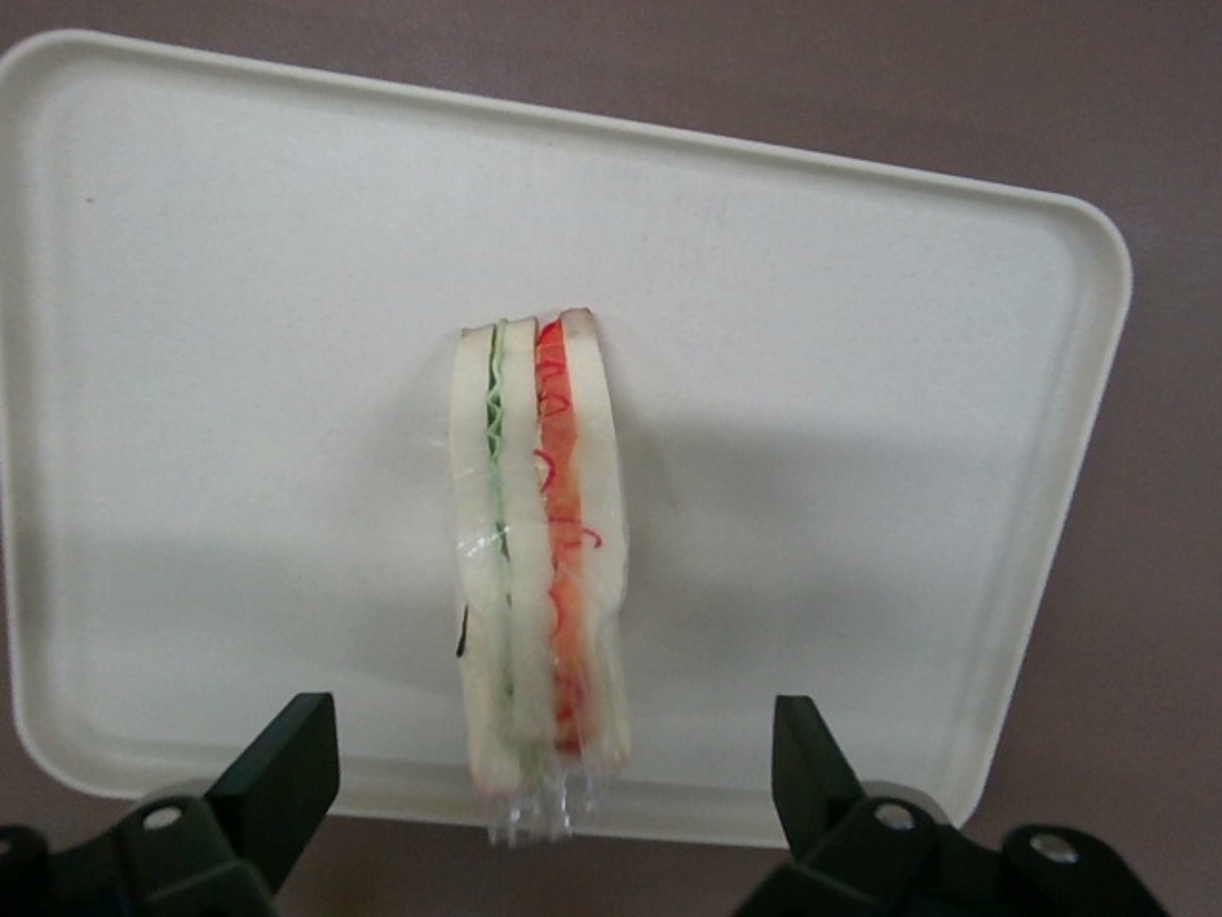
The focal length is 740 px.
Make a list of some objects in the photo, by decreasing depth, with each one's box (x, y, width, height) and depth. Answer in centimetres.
- white plastic tray: [0, 32, 1130, 812]; 27.1 cm
- wrapped sandwich: [451, 309, 179, 526]; 20.3 cm

